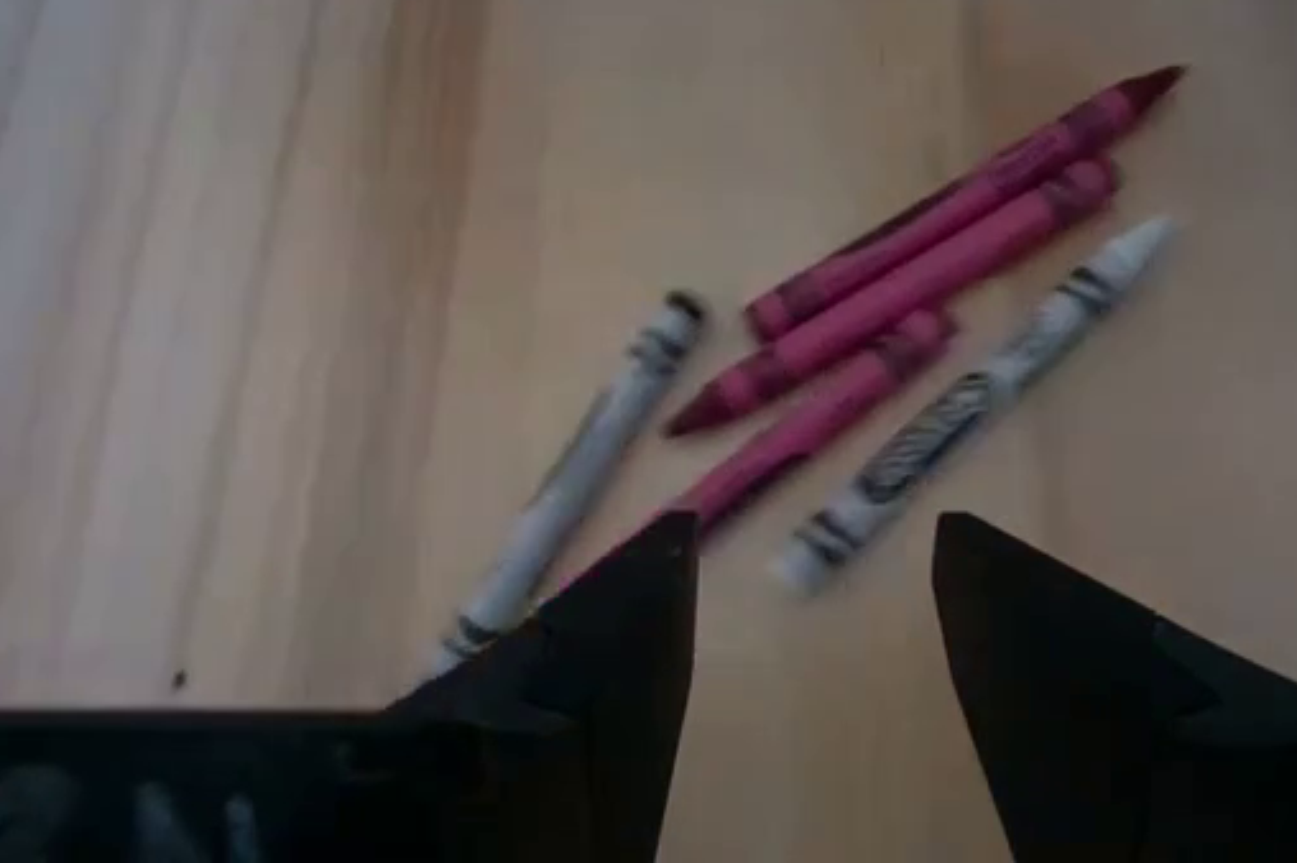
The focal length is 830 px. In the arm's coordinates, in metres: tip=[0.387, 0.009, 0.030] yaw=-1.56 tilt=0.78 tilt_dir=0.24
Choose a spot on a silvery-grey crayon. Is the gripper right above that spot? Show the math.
Silvery-grey crayon: at (841, 529)
Spot straight below the gripper: (852, 597)
Error right in the picture ≈ -0.001 m
Error up in the picture ≈ 0.010 m
Picture right, in the arm's axes = (cos(yaw), sin(yaw)) = (cos(-1.56), sin(-1.56)) = (0.011, -1.000)
Picture up, in the arm's axes = (-sin(yaw), cos(yaw)) = (1.000, 0.011)
Move = error right · picture right + error up · picture up = -0.001 · (0.011, -1.000) + 0.010 · (1.000, 0.011) = (0.010, 0.001) m
Target = tip + move = (0.387, 0.009) + (0.010, 0.001) = (0.397, 0.010) m
Distance to move = √(0.010² + 0.001²) = 0.010 m
Lined up (within 0.02 m)? 0.010 < 0.02, so yes
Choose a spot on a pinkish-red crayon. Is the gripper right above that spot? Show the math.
Pinkish-red crayon: at (1104, 118)
Spot straight below the gripper: (852, 597)
Error right in the picture ≈ 0.051 m
Error up in the picture ≈ 0.082 m
Picture right, in the arm's axes = (cos(yaw), sin(yaw)) = (cos(-1.56), sin(-1.56)) = (0.011, -1.000)
Picture up, in the arm's axes = (-sin(yaw), cos(yaw)) = (1.000, 0.011)
Move = error right · picture right + error up · picture up = 0.051 · (0.011, -1.000) + 0.082 · (1.000, 0.011) = (0.083, -0.050) m
Target = tip + move = (0.387, 0.009) + (0.083, -0.050) = (0.470, -0.041) m
Distance to move = √(0.083² + (-0.050)²) = 0.097 m
Lined up (within 0.02 m)? 0.097 ≥ 0.02, so no
